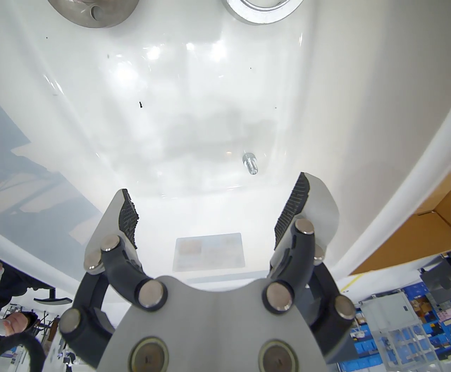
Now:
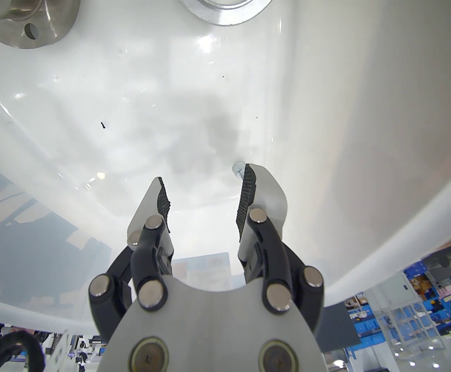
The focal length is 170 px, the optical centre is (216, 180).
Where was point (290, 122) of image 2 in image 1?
[304, 115]
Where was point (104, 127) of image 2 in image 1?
[141, 107]
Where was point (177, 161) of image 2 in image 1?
[200, 145]
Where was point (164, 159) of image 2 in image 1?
[188, 142]
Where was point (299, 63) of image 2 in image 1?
[315, 62]
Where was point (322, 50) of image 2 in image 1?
[335, 52]
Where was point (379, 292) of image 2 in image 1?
[378, 312]
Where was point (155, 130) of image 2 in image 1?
[185, 114]
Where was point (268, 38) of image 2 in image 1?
[291, 39]
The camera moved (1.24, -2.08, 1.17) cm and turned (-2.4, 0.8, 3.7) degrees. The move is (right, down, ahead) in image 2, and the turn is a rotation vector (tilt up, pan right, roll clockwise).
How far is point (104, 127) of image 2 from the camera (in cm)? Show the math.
Same point in image 1: (141, 107)
Lens distortion: small
Corrected for the turn = (141, 107) rotated by (2.4, -0.8, -3.7) degrees = (132, 103)
Disparity in x = 132 - 104 = 28 px
Pixels from centre = 132 - 216 = -84 px
Depth = (focal length × move right - pixels from centre × move ahead) / disparity = (170 × 1.24 - (-84) × 1.17) / 28 = (210.8 - (-98.28)) / 28 = 309.08 / 28 = 11.0 cm
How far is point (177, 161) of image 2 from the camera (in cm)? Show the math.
Same point in image 1: (200, 145)
Lens distortion: small
Corrected for the turn = (200, 145) rotated by (2.4, -0.8, -3.7) degrees = (195, 139)
Disparity in y = 139 - 161 = -22 px
Pixels from centre = 139 - 180 = -41 px
Depth = (focal length × move down - pixels from centre × move ahead) / disparity = (170 × (-2.08) - (-41) × 1.17) / (-22) = (-353.6 - (-47.97)) / (-22) = -305.63 / (-22) = 13.9 cm
